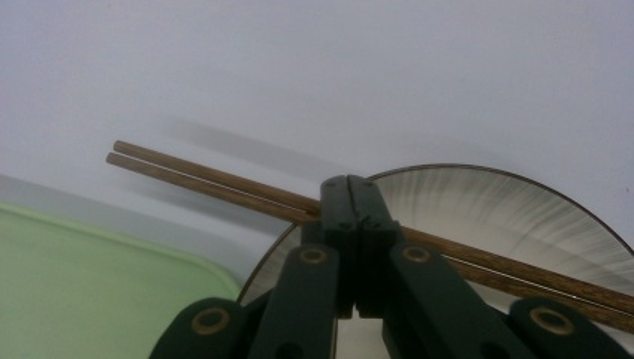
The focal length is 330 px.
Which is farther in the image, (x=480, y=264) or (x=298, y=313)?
(x=480, y=264)

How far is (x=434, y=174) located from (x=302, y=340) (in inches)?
4.33

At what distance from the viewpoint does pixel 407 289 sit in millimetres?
60

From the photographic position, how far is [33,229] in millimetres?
153

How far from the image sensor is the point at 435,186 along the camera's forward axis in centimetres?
14.3

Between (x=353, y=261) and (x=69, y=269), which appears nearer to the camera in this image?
(x=353, y=261)

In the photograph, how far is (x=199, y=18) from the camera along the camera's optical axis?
0.166 m

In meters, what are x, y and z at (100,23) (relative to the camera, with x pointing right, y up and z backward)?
(-0.110, 0.080, -0.165)

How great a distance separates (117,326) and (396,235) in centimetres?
14.1

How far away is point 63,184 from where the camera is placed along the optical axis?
0.156 m

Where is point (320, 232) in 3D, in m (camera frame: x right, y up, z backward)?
(0.001, -0.014, -0.082)

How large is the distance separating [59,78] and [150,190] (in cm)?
7.3

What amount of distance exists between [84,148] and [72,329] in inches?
3.32

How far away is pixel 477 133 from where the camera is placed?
0.165m

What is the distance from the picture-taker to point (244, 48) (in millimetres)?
166

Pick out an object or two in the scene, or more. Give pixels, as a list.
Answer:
- white bowl [494,217]

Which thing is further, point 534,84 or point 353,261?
point 534,84

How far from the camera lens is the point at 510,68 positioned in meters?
0.169
